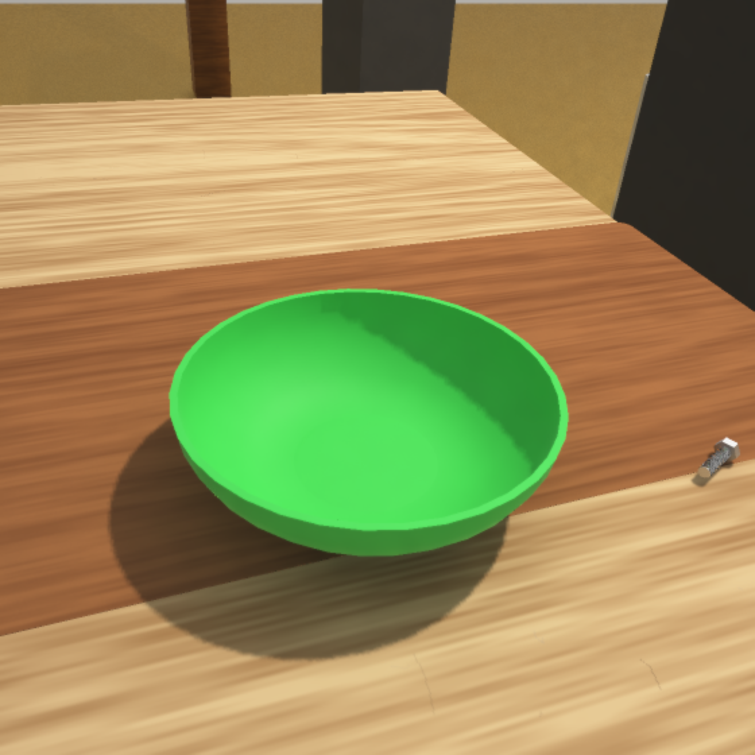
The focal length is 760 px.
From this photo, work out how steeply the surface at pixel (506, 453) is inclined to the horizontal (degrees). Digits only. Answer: 39
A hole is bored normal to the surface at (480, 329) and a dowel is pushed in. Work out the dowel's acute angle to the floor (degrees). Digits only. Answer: 10
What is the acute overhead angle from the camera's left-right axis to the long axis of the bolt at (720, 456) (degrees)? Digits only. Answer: 44
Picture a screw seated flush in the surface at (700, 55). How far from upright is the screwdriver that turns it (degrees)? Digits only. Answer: 90
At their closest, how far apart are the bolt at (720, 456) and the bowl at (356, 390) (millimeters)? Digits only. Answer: 74
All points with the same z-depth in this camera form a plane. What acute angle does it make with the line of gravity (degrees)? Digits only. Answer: 36
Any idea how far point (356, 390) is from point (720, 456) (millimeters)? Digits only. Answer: 165
